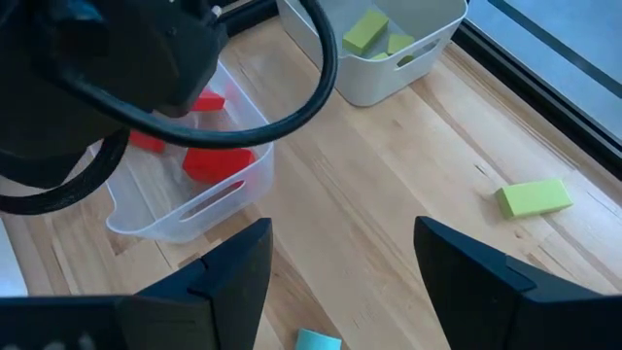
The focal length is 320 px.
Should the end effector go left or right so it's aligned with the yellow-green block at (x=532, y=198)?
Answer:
right
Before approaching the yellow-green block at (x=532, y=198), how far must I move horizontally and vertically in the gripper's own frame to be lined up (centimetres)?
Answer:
right by 19 cm, down by 7 cm
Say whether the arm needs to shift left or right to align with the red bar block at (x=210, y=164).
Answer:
left
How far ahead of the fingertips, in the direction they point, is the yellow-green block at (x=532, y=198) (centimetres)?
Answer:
roughly 18 cm
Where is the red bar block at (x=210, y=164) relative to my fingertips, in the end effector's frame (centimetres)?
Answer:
left by 11 cm, down by 4 cm, forward by 18 cm
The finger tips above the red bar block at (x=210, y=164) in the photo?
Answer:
no
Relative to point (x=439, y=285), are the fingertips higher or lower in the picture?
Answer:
higher
